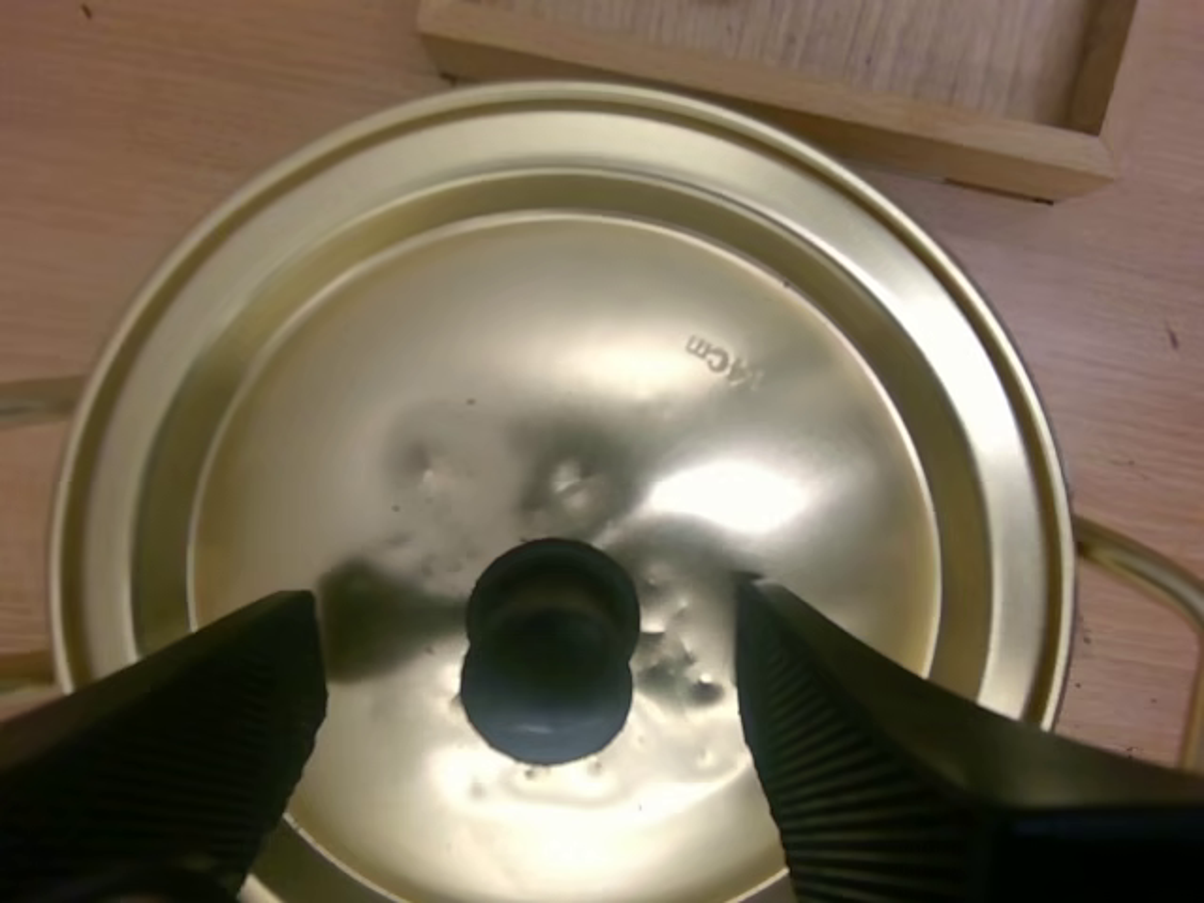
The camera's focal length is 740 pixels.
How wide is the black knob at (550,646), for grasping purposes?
2.3 centimetres
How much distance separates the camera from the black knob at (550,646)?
9.8 centimetres
